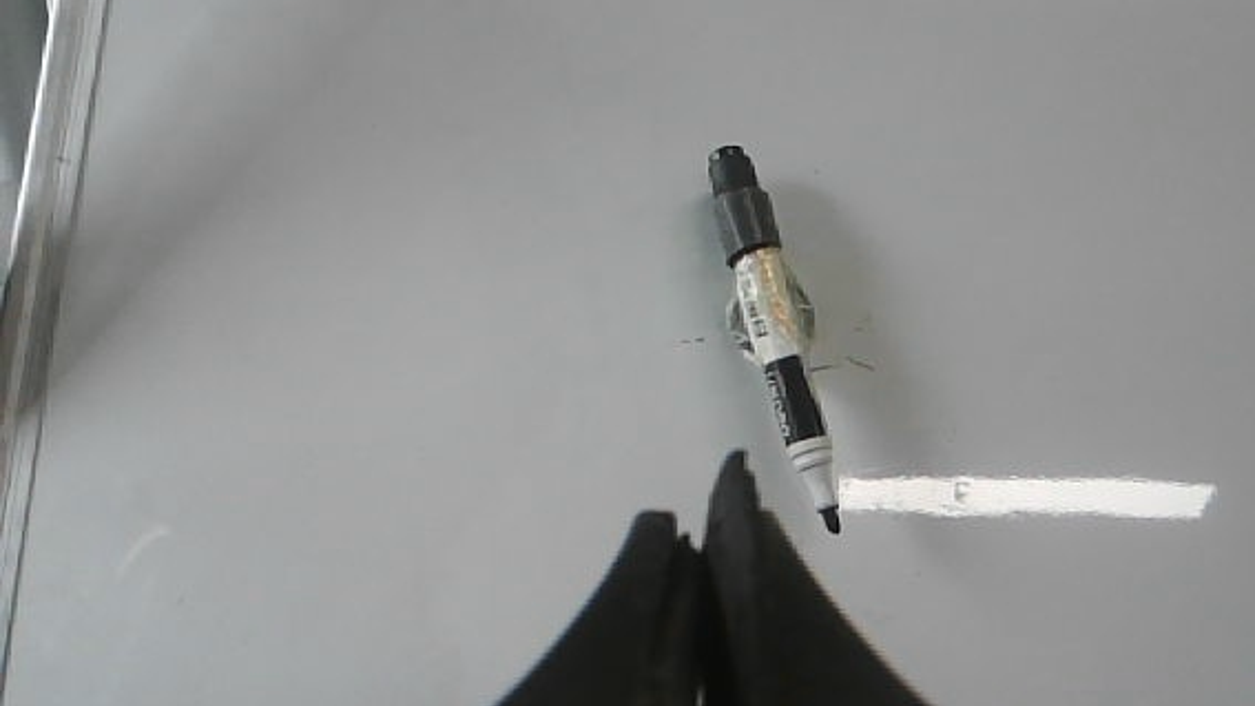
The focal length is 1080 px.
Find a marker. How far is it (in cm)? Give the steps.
Location: (769, 302)
Edges: (745, 152), (794, 467)
Apparent size = sqrt((794 - 745)^2 + (467 - 152)^2) = 319 px
True size: about 11.1 cm
Distance = focal length * true size / apparent size = 1080 * 11.1 / 319 = 37.6 cm
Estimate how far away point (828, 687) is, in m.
0.083
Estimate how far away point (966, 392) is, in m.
0.378
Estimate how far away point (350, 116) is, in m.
0.407
